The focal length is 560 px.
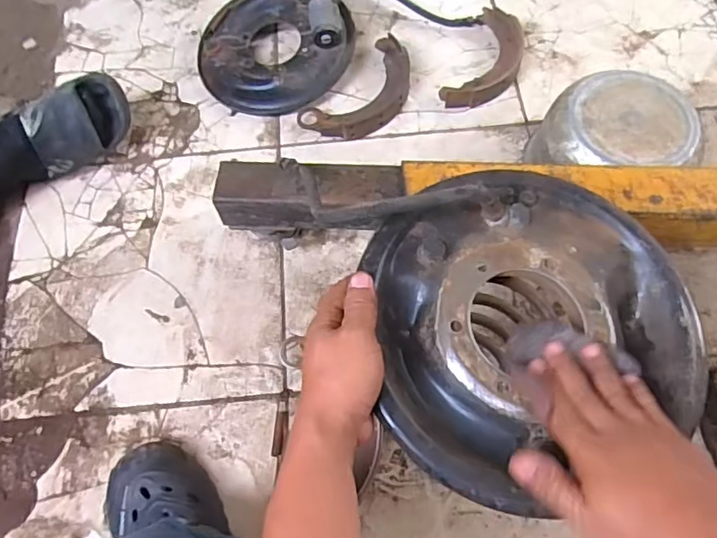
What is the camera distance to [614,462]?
13.38 inches

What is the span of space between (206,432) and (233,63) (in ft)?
1.928

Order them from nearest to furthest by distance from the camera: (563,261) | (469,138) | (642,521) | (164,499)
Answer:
1. (642,521)
2. (563,261)
3. (164,499)
4. (469,138)

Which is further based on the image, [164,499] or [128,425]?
[128,425]

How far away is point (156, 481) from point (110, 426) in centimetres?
13.3

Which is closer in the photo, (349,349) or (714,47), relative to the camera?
(349,349)

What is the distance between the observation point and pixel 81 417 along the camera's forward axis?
72.3 cm

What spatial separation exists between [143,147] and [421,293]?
645 mm

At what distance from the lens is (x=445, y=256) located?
453mm

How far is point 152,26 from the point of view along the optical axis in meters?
1.004

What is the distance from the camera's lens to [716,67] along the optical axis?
0.924m

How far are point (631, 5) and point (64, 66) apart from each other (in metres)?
1.005

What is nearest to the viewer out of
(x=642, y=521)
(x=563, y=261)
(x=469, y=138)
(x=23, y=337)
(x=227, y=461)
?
(x=642, y=521)

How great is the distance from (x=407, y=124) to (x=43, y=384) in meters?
0.654

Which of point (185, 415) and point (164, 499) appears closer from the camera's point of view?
point (164, 499)

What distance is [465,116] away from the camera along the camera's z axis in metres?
0.898

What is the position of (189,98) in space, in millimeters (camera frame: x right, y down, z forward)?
(-284, -287, 935)

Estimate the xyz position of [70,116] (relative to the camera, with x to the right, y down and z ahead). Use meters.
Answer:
(-0.418, -0.221, 0.806)

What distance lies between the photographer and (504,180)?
47.7cm

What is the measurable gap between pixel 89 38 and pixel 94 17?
0.052m

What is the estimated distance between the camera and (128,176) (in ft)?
2.893

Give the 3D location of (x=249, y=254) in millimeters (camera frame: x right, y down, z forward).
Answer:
(-159, -22, 813)

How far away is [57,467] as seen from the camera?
701 mm
